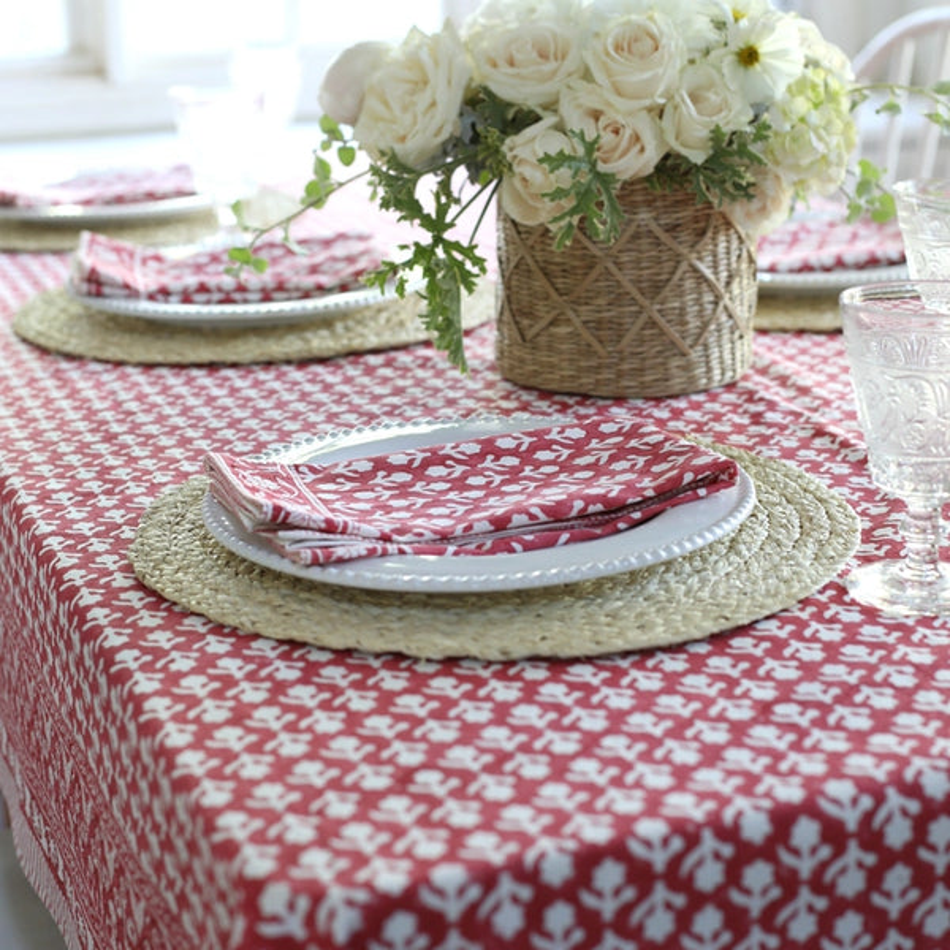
What's the z-distance of the cream rose bloom at [415, 97] from the camera?
A: 0.76 metres B: 1.50 metres C: 2.98 metres
-> B
In this picture, how far from the camera is the woven seagrass basket at [629, 303]?
A: 1.57 metres B: 2.71 metres
-> A
What's the depth of the spot at pixel [418, 702] in this frame?
A: 2.95 metres B: 1.13 metres C: 0.70 metres D: 1.82 metres
-> B
What's the depth of the white dinner plate at [483, 567] in this frame?
A: 1.20 metres B: 0.37 metres C: 0.20 metres D: 0.66 metres
-> A
which of the spot at pixel [858, 737] and the spot at pixel [806, 136] does the camera see from farther away
A: the spot at pixel [806, 136] B: the spot at pixel [858, 737]
-> A
Compute the depth of the folded napkin at [471, 491] in camera coordinates.
A: 1.32 metres B: 2.12 metres
-> A
What's the camera depth reading for the round woven jute placemat at [516, 618]?
A: 1.20 metres B: 6.22 metres C: 3.59 metres D: 2.07 metres
-> A
